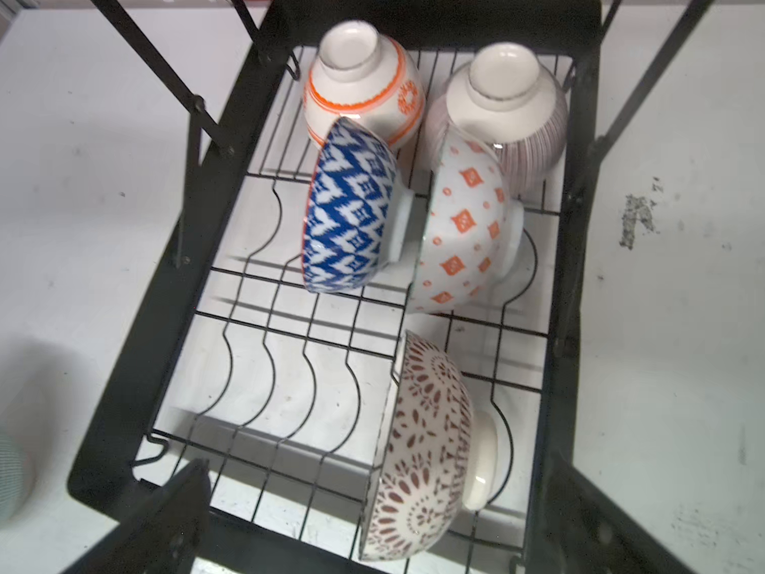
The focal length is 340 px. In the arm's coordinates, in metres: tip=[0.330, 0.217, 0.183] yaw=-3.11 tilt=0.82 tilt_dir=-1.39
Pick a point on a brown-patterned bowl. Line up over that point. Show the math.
Brown-patterned bowl: pixel (425, 456)
Where the gripper would land: (396, 452)
Gap right in the picture ≈ 0.012 m
Gap up in the picture ≈ -0.002 m
Picture right, in the arm's axes = (cos(yaw), sin(yaw)) = (cos(-3.11), sin(-3.11)) = (-1.000, -0.032)
Picture up, in the arm's axes = (-sin(yaw), cos(yaw)) = (0.032, -1.000)
Move = gap right · picture right + gap up · picture up = 0.012 · (-1.000, -0.032) + (-0.002) · (0.032, -1.000) = (-0.012, 0.002) m
Target = tip + move = (0.330, 0.217) + (-0.012, 0.002) = (0.318, 0.219) m
Distance to move = √((-0.012)² + 0.002²) = 0.012 m
Already lined up (within 0.02 m)? 0.012 < 0.02, so yes
